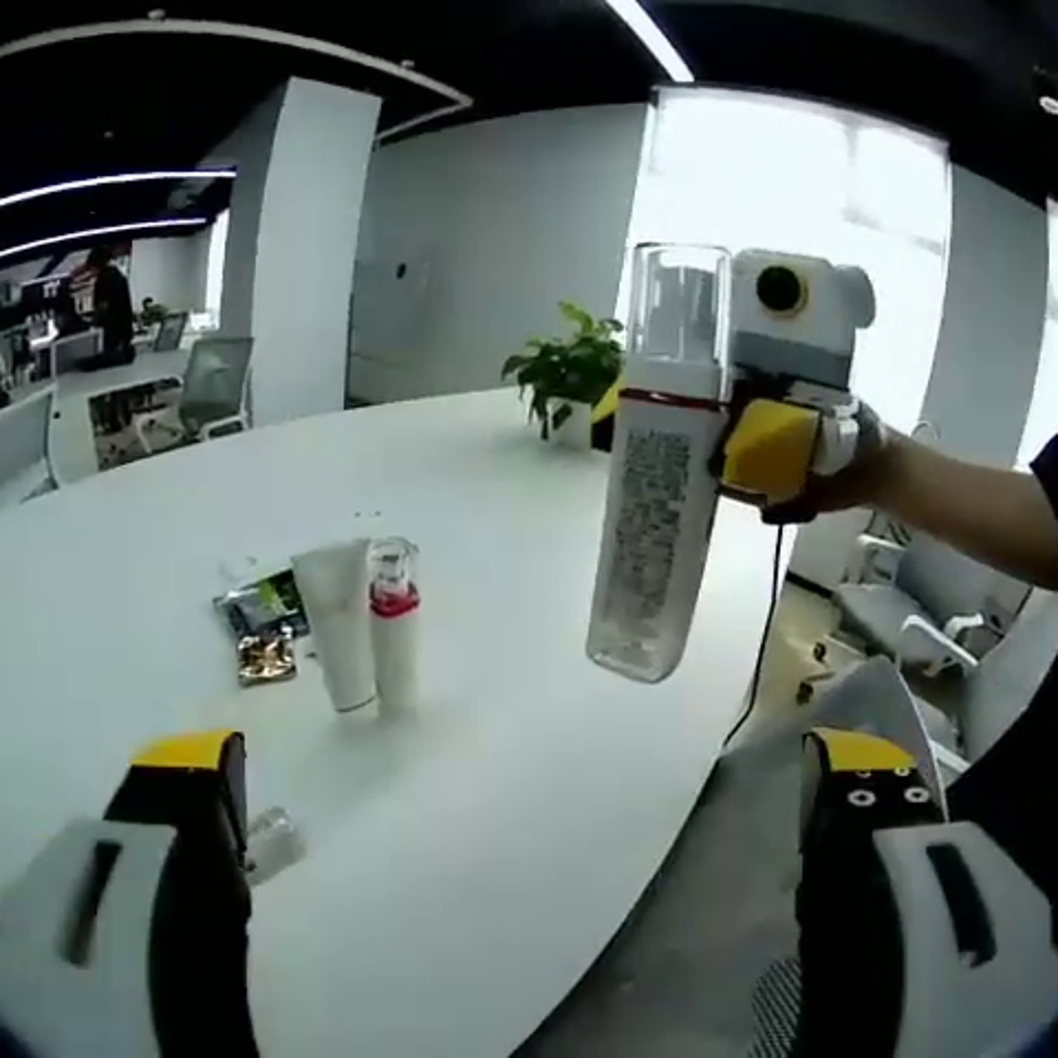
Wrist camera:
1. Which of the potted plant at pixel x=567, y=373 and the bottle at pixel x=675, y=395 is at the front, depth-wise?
The bottle
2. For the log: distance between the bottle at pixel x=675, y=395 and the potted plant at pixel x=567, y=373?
Approx. 1011mm
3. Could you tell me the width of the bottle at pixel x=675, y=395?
Approx. 25mm
